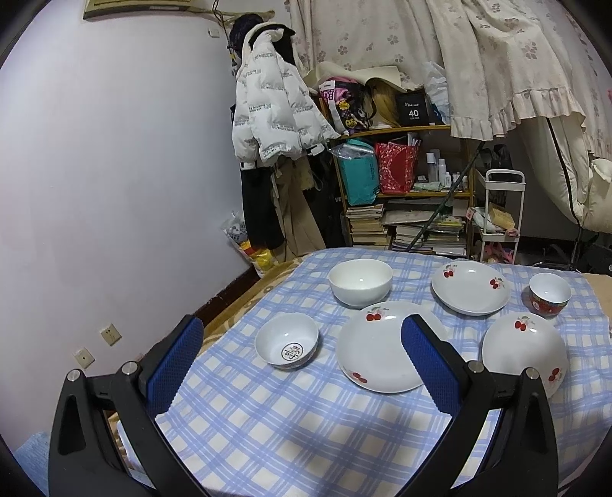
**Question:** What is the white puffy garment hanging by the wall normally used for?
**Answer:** Keeping a person warm

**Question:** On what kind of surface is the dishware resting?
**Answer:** The dishware is resting on a blue and white checked cloth.

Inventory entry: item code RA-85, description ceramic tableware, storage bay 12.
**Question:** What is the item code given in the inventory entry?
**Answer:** The item code given in the inventory entry is RA-85.

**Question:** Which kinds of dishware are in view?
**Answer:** Bowls and plates

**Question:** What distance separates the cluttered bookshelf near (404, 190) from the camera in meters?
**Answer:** 1.061

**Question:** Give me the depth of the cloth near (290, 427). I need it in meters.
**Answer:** 0.272

